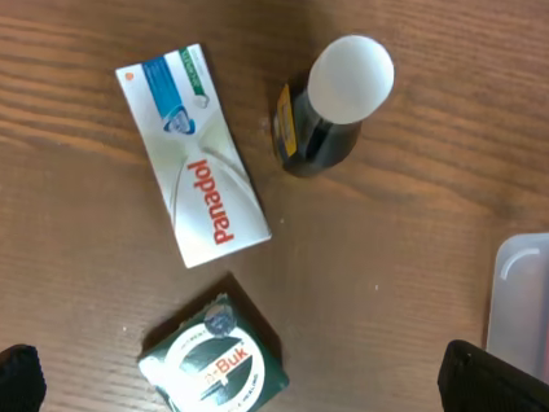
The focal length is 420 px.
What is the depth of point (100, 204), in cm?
25.8
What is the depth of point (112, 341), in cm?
25.4
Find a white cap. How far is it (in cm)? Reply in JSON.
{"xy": [352, 70], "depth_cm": 15.4}
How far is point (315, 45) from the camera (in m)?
0.270
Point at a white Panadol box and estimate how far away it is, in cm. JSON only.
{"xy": [211, 204], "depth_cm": 23.1}
